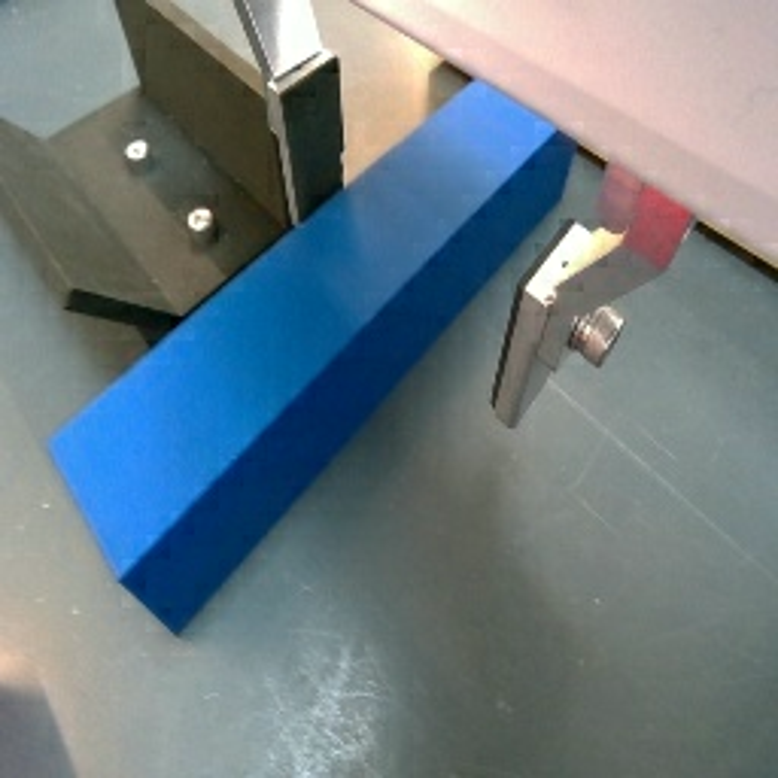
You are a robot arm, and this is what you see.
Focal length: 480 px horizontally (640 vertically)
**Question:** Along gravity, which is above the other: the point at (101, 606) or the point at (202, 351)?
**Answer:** the point at (202, 351)

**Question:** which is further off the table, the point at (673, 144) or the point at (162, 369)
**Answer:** the point at (673, 144)

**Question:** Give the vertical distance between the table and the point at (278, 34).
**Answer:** 2.5 inches

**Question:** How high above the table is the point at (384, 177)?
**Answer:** 1.4 inches

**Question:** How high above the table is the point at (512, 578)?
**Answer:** 0.0 inches

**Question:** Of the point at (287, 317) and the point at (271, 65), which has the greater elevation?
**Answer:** the point at (271, 65)

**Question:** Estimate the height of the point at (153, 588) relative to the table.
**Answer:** 1.0 inches

